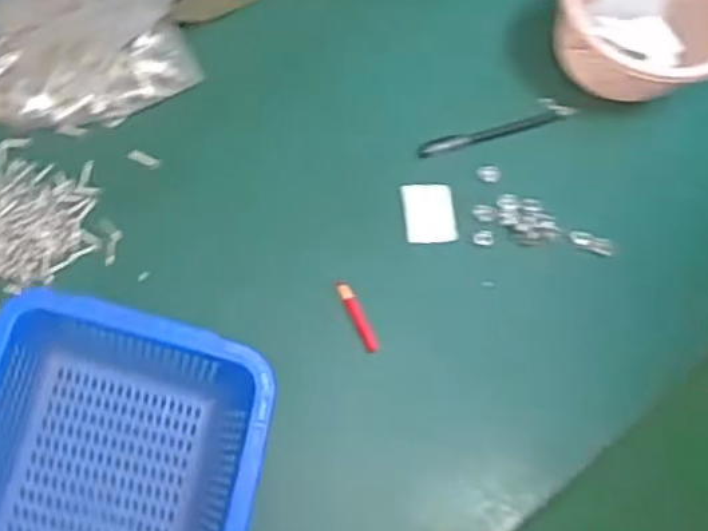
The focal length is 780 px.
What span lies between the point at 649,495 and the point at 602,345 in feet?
2.418

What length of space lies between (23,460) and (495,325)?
0.390 metres

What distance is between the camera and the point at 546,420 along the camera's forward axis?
2.220ft

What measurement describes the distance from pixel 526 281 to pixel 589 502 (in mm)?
714

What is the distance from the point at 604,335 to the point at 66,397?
440mm

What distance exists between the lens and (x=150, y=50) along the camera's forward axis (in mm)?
694

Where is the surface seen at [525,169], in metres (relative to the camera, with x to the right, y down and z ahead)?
(0.180, -0.111, 0.913)

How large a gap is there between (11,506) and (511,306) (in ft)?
1.384

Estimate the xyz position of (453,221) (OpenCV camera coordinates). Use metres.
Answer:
(0.080, -0.042, 0.713)

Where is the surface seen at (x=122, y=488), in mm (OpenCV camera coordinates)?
(-169, 159, 573)

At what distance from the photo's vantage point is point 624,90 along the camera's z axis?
0.736 meters

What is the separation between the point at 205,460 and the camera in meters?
0.590

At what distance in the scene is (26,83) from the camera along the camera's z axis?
63.7 centimetres

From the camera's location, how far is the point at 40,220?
0.638m

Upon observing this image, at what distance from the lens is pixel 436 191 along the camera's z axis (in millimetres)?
723

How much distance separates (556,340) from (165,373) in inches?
12.58

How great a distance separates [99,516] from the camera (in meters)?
0.566

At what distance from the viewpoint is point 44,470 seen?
1.841 feet
